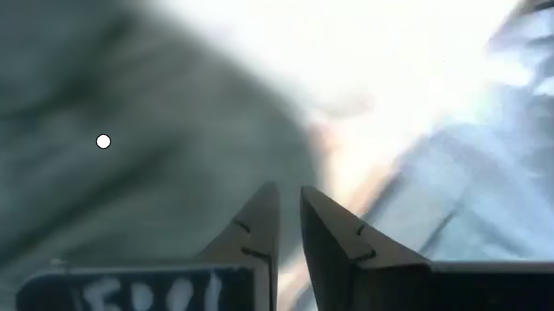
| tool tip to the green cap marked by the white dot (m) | 0.124 |
